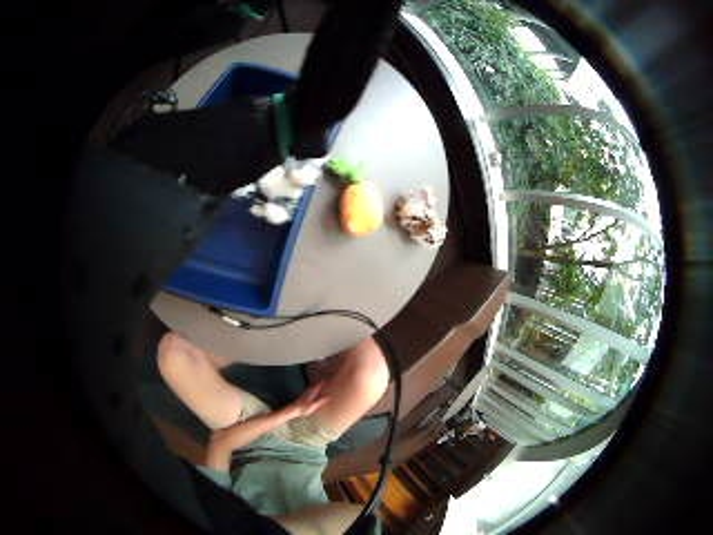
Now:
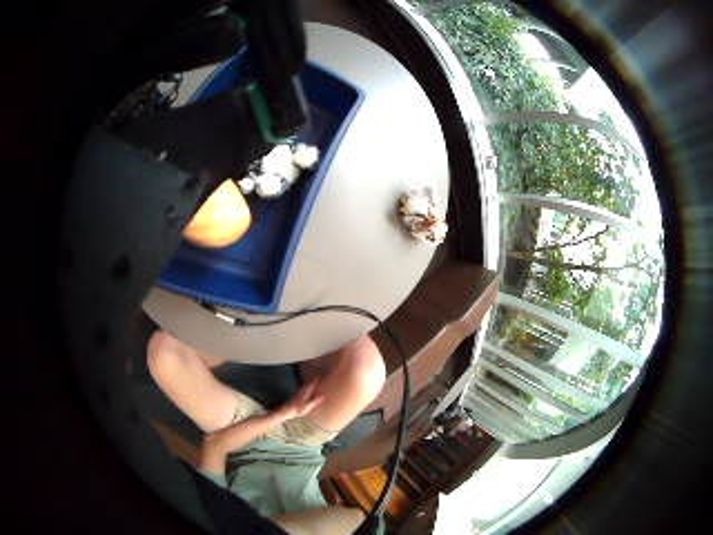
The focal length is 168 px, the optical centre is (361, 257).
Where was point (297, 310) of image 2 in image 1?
[296, 315]
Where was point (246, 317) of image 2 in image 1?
[246, 321]
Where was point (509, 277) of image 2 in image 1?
[521, 276]
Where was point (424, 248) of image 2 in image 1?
[424, 250]
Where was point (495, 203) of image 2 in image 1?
[502, 202]
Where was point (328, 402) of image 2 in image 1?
[333, 403]
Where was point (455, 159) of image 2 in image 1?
[457, 159]
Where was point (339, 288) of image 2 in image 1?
[338, 292]
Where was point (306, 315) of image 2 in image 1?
[305, 319]
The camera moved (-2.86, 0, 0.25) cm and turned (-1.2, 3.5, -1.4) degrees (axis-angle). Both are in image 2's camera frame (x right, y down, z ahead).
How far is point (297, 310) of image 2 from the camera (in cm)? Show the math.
Same point in image 1: (296, 315)
Lens distortion: small
With the camera's turn undone = (296, 315) rotated by (1.2, -3.5, 1.4) degrees = (283, 311)
Shift in x = 283 - 297 = -14 px
Pixels from centre = 283 - 361 = -78 px
Depth = (focal length * move right - pixels from centre * move ahead) / shift = (168 * (-2.86) - (-78) * 0.25) / (-14) = (-480.48 - (-19.5)) / (-14) = -460.98 / (-14) = 32.9 cm
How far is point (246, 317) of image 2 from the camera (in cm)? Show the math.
Same point in image 1: (246, 321)
Lens distortion: too large to triangulate
Depth by eye ≈ 28.2 cm
